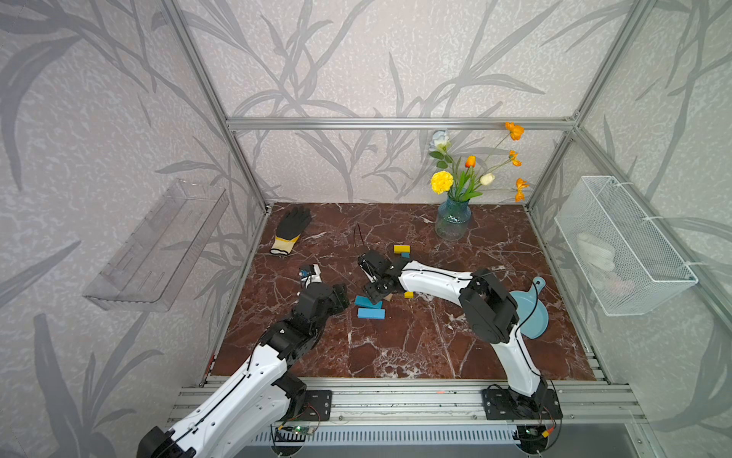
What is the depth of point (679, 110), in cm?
65.0
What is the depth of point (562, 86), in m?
0.890
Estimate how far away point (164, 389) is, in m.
0.726
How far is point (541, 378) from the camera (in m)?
0.654
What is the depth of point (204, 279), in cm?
88.7
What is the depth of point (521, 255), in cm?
106.7
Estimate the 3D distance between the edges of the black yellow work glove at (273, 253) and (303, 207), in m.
0.244
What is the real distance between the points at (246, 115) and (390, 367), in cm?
94.0
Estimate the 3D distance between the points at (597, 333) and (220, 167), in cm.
136.7
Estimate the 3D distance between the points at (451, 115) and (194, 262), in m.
0.886
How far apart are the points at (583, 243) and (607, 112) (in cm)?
41.6
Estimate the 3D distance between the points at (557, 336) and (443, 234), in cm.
50.0
